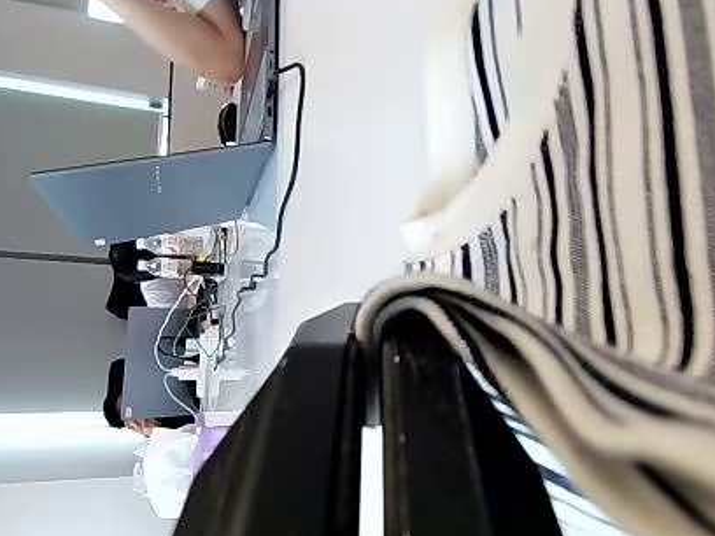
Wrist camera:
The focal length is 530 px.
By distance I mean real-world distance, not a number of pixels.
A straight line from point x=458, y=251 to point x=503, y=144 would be 43 mm long.
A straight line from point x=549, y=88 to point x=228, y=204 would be 646 mm long.
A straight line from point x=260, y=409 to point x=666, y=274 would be 106 mm long.
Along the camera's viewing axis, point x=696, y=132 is 123 mm out.
